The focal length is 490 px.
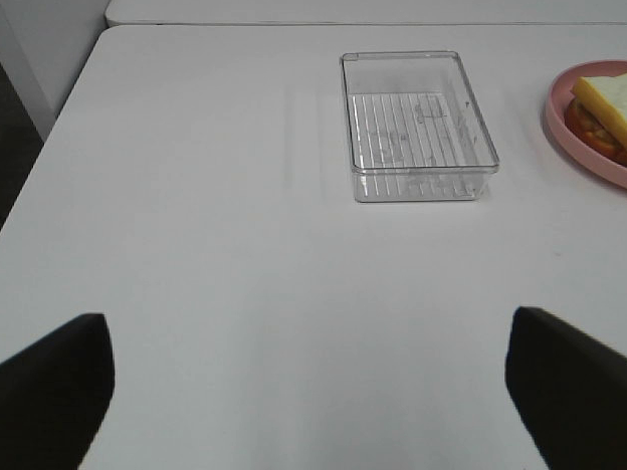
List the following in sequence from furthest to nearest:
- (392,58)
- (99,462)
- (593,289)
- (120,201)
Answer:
1. (392,58)
2. (120,201)
3. (593,289)
4. (99,462)

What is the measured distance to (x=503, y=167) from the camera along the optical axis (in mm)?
513

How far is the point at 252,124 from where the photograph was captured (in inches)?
21.76

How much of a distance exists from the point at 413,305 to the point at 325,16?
471mm

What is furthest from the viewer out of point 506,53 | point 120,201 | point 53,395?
point 506,53

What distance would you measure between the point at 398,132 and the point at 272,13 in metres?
0.295

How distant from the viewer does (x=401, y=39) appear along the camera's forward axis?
662 mm

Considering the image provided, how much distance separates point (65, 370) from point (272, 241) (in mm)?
352

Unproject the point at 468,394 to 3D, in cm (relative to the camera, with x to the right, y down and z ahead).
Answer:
(11.2, 11.5, 36.7)

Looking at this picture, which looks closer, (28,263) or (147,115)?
(28,263)

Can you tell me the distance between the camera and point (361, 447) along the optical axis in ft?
1.125

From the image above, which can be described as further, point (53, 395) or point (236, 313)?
point (236, 313)

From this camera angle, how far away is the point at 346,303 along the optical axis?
0.412 metres

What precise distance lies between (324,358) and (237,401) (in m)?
0.070

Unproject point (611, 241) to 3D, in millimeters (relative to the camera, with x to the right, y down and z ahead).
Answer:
(269, 6, 454)

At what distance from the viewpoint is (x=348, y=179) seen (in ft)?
1.644

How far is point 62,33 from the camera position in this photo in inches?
22.80

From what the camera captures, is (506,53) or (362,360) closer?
(362,360)

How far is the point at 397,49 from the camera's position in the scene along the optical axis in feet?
2.129

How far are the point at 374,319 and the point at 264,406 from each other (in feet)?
0.355

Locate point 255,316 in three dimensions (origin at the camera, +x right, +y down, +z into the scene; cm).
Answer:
(-4.7, 6.6, 40.3)

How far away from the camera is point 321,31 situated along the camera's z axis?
67.5cm

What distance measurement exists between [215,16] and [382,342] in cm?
53.1
